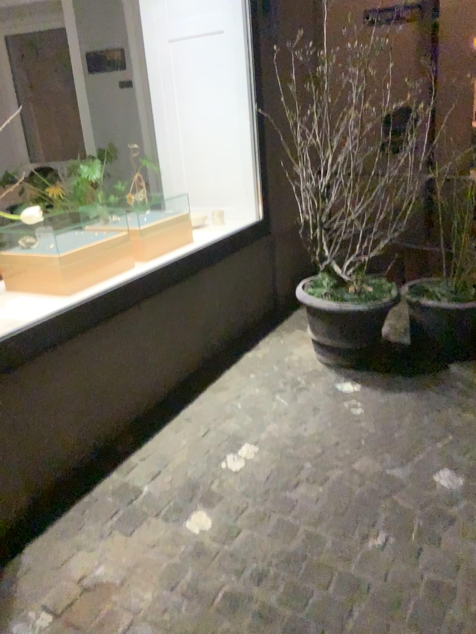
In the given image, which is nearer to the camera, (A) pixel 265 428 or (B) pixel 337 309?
(A) pixel 265 428

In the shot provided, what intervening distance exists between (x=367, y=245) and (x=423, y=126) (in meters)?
0.70

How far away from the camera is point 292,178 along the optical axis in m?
3.61

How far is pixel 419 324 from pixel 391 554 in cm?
149

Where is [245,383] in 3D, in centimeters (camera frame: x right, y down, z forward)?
(5, 39, 280)

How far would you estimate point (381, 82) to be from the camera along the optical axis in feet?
7.58

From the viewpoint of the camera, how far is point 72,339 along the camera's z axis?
6.86 feet

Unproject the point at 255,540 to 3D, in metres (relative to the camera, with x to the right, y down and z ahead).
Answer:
(0.06, 0.78, 1.78)

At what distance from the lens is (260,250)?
139 inches

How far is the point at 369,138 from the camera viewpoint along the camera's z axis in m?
2.56

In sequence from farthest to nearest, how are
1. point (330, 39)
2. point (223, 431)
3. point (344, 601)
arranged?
point (330, 39) > point (223, 431) > point (344, 601)

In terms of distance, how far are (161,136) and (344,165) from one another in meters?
1.52

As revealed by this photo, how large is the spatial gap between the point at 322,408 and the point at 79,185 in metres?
2.07

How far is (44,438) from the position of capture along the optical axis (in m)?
1.99

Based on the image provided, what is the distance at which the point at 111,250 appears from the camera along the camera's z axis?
2596mm

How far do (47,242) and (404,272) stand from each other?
232 centimetres

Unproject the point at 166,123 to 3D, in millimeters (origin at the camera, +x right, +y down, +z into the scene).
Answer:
(-494, -1299, 3689)

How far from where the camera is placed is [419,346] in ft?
9.72

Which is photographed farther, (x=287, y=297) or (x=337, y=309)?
(x=287, y=297)

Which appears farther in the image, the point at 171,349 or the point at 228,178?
the point at 228,178

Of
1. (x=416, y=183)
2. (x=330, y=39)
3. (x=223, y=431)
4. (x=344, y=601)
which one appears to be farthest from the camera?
(x=416, y=183)

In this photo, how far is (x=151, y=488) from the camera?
2.02 metres

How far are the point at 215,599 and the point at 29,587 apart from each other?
0.57 metres
